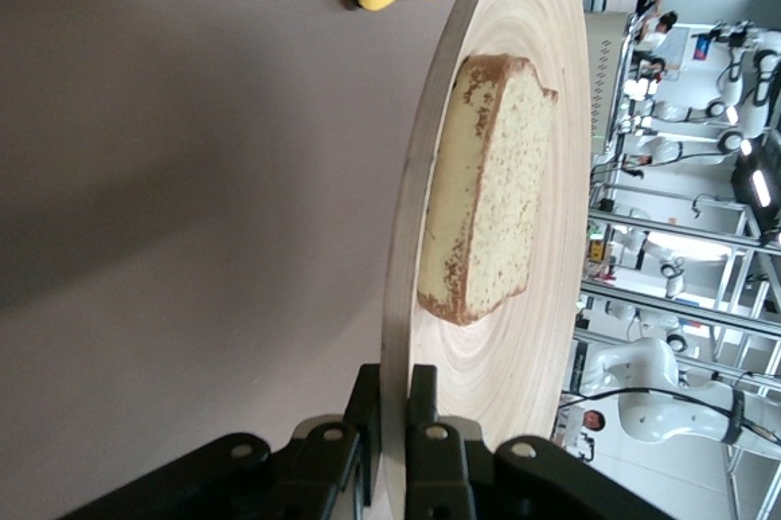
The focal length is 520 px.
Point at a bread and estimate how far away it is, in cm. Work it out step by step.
Pixel: (498, 128)
Endpoints: (464, 323), (509, 57)
Size in pixels = √((509 − 464)² + (323 − 57)²) = 270 px
Real size ≈ 9.2 cm
Distance from the camera = focal length × real size ÷ size in pixels = 520 × 9.2 ÷ 270 = 17.7 cm
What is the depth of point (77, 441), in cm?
25.0
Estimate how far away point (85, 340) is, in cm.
24.5
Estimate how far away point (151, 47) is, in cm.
24.9
